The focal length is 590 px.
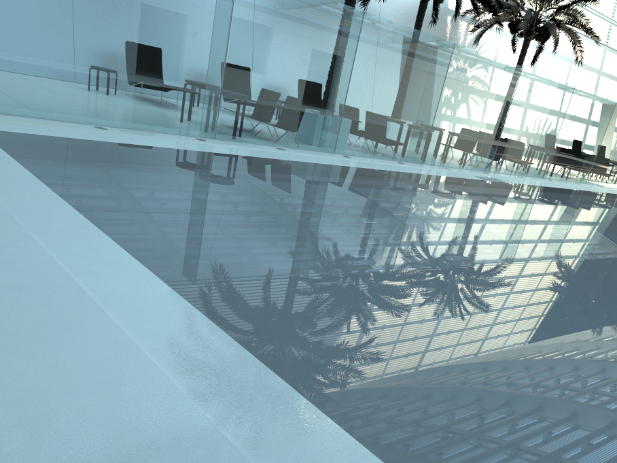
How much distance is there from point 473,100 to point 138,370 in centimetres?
1365

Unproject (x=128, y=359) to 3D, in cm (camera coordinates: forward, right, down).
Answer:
(282, -87, 62)

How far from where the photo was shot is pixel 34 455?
2.04m

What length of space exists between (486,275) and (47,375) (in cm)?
452

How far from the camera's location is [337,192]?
8.75 metres

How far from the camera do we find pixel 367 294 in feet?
15.3

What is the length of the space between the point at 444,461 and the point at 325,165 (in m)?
8.80

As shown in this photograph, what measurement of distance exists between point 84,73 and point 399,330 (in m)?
7.08

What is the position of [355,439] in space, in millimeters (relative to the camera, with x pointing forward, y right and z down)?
(2608, 213, 949)

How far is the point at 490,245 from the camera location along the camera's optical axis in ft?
24.5

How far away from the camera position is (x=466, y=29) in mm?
24234

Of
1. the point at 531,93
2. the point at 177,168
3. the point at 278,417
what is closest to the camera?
the point at 278,417

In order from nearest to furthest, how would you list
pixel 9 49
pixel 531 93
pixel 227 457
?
pixel 227 457 < pixel 9 49 < pixel 531 93

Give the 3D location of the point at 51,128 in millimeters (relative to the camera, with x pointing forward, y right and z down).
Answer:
(8602, -3526, -1379)

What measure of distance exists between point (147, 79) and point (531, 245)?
631 centimetres

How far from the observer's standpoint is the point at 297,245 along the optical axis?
5.58 m

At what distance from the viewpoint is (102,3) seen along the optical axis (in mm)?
9111

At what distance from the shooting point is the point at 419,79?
13.6 metres

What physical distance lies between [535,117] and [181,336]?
1570 centimetres

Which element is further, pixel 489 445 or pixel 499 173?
pixel 499 173

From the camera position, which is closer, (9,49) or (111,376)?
(111,376)

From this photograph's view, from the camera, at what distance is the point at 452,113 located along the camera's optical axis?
14633 millimetres
